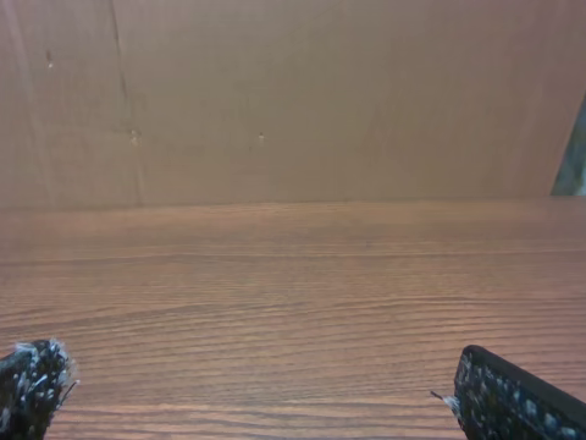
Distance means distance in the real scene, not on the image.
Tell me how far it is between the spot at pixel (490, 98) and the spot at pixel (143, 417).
23.9 in

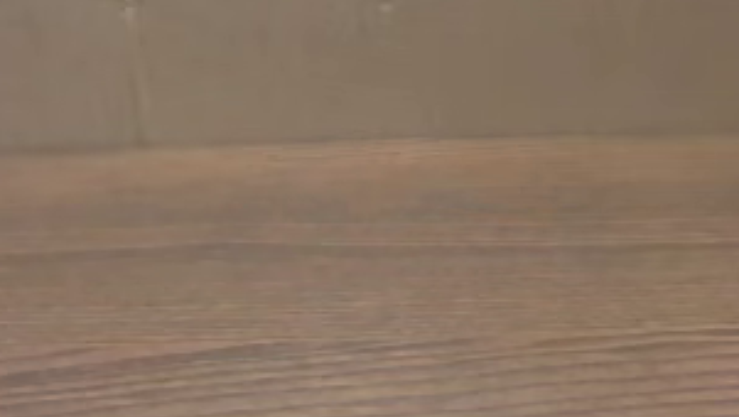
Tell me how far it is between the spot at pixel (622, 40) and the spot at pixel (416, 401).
14.3 in

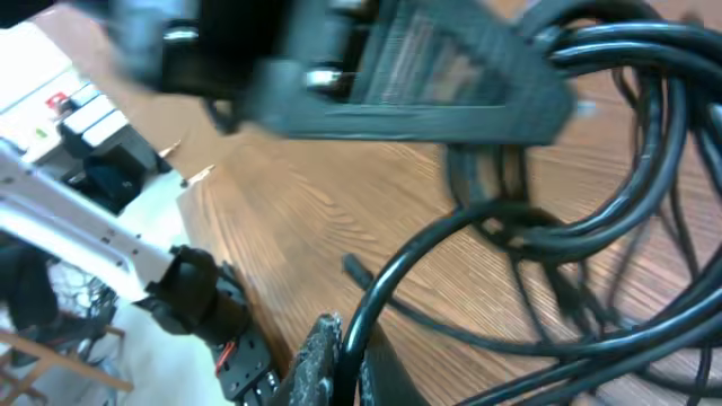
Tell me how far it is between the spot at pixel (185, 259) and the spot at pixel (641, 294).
18.5 in

